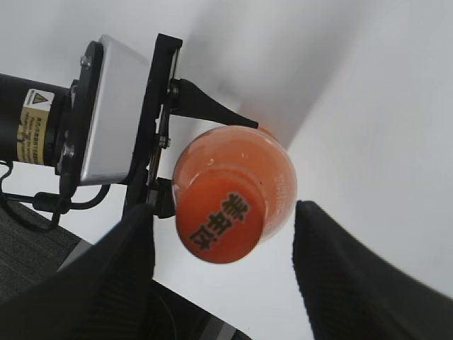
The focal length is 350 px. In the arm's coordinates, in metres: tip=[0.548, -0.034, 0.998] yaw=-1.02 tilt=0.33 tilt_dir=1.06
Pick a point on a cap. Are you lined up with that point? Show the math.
Cap: at (225, 219)
Where the gripper would land: (224, 230)
Gap right in the picture ≈ 0.001 m
Gap up in the picture ≈ 0.008 m
Picture right, in the arm's axes = (cos(yaw), sin(yaw)) = (cos(-1.02), sin(-1.02)) = (0.523, -0.852)
Picture up, in the arm's axes = (-sin(yaw), cos(yaw)) = (0.852, 0.523)
Move = gap right × picture right + gap up × picture up = 0.001 × (0.523, -0.852) + 0.008 × (0.852, 0.523) = (0.007, 0.003) m
New position = tip + move = (0.548, -0.034) + (0.007, 0.003) = (0.555, -0.031) m
Length of the move = √(0.007² + 0.003²) = 0.008 m
Lined up (within 0.02 m)? 0.008 < 0.02, so yes
